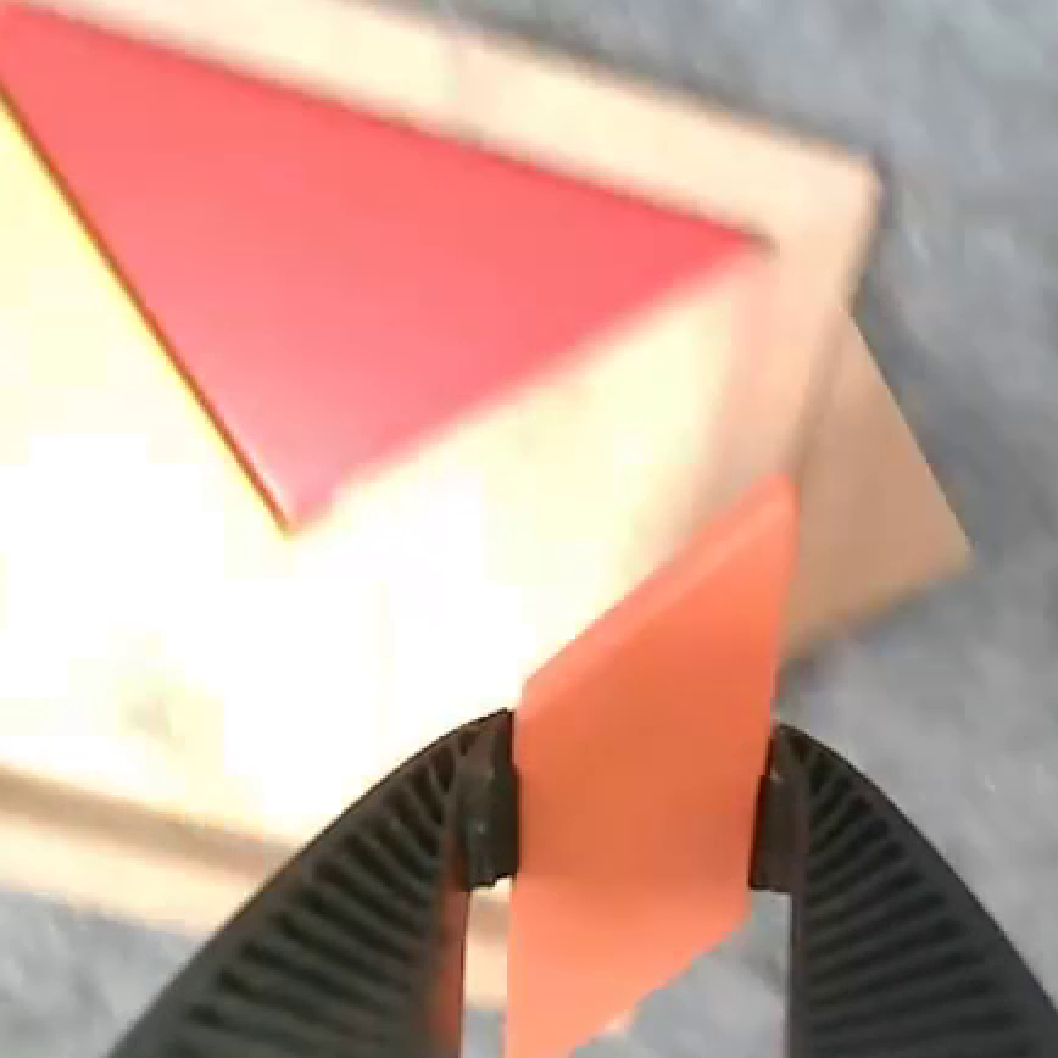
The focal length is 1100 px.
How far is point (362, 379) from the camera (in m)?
0.139
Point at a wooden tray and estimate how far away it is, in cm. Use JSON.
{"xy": [815, 264], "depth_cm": 13.4}
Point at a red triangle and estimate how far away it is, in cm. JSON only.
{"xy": [335, 274], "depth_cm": 13.5}
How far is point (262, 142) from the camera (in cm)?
13.1
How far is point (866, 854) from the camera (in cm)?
10.6
